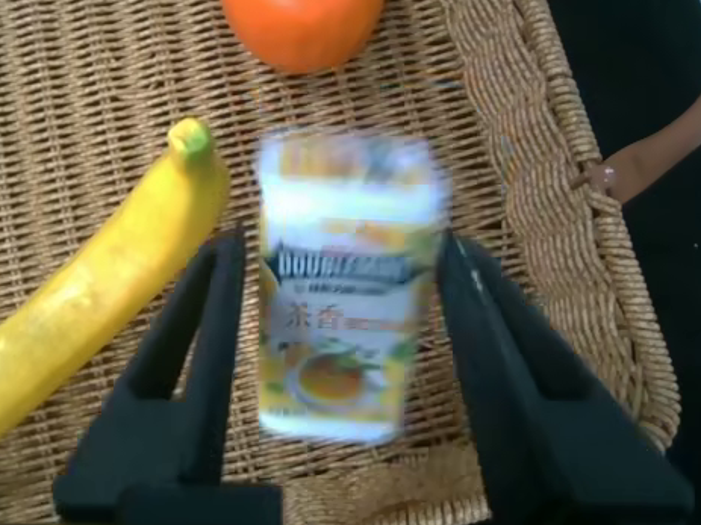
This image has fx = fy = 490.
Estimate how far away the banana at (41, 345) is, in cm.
19.0
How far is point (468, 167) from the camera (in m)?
0.243
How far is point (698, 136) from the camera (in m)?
0.147
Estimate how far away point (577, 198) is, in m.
0.186
